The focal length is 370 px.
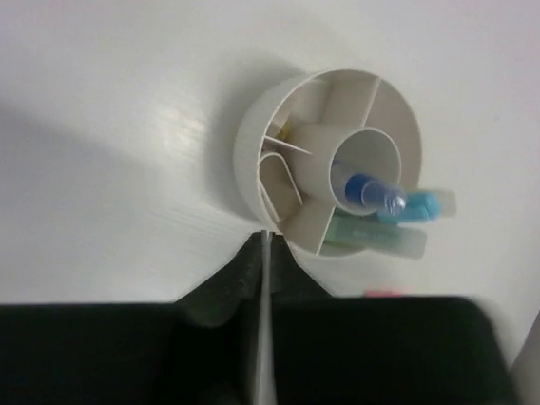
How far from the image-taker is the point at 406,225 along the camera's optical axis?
0.442 metres

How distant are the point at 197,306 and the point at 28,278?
294 millimetres

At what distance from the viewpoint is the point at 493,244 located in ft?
1.681

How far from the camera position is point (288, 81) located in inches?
11.37

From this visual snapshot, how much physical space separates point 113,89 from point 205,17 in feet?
0.326

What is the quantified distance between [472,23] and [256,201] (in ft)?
1.165

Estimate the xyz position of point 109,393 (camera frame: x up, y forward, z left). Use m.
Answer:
(-0.015, 0.030, 0.013)

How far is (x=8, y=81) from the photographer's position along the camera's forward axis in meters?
0.277

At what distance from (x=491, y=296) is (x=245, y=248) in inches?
21.23

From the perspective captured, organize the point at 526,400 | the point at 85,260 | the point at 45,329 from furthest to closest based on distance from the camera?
1. the point at 526,400
2. the point at 85,260
3. the point at 45,329

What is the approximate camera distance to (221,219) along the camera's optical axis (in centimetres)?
35.8

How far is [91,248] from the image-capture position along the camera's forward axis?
1.053 ft

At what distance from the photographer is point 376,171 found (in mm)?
293

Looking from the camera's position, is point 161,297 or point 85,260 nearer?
point 85,260

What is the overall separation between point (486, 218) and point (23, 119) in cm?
53.3

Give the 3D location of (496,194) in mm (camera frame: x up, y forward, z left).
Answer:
(11, 495, -311)

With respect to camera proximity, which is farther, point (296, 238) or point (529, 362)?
point (529, 362)

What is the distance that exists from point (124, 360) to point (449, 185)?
1.609 ft

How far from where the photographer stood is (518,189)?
510 mm

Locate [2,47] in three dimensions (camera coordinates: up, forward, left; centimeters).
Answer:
(11.2, 27.2, 19.3)

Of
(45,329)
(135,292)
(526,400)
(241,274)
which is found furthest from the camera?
(526,400)

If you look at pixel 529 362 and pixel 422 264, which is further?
pixel 529 362

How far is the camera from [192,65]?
1.054 ft
